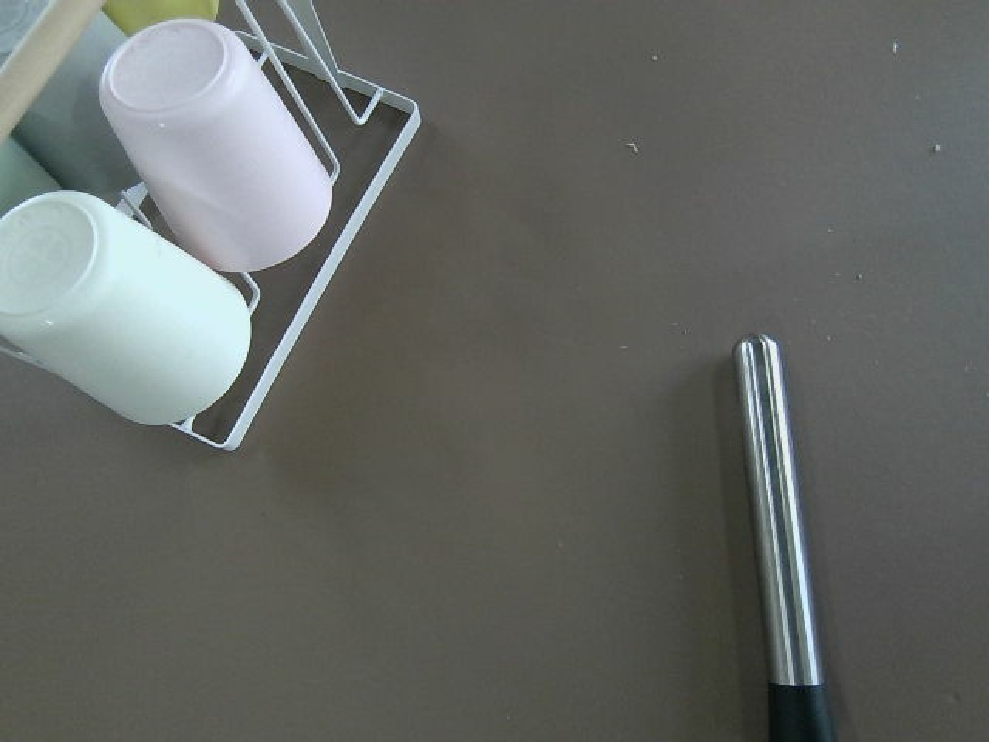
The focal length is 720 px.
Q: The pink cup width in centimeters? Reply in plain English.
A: Approximately 6.3 centimetres.
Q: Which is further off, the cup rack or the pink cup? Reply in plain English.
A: It would be the cup rack.
